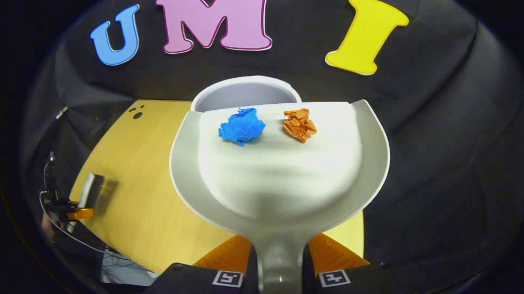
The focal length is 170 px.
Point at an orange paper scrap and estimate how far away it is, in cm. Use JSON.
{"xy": [299, 127], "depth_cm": 16.7}
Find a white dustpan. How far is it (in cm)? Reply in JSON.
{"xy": [277, 188], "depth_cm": 15.1}
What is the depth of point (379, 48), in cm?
31.5
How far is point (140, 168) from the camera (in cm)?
42.9
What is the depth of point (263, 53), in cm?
39.9
